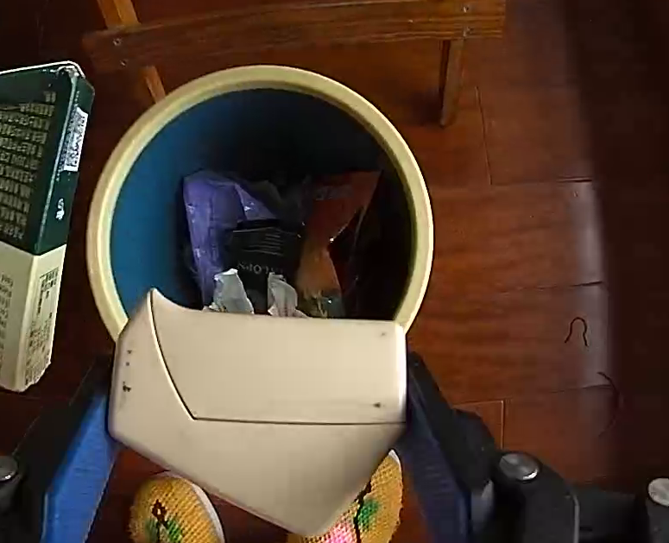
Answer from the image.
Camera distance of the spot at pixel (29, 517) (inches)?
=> 2.5 inches
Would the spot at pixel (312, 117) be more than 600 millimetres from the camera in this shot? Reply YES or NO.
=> NO
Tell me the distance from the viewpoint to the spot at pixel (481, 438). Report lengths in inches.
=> 3.6 inches
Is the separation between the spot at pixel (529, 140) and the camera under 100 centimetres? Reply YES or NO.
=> YES
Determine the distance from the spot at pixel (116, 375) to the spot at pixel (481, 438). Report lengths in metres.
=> 0.072 metres
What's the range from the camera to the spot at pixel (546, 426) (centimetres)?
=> 62.3 centimetres
